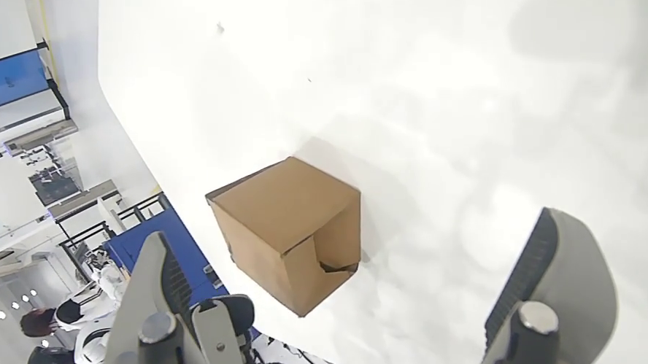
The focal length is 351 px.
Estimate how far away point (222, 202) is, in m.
0.256
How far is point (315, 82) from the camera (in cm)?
23.8
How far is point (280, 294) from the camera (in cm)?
26.1
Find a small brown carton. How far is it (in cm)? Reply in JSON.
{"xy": [286, 222], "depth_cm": 23.8}
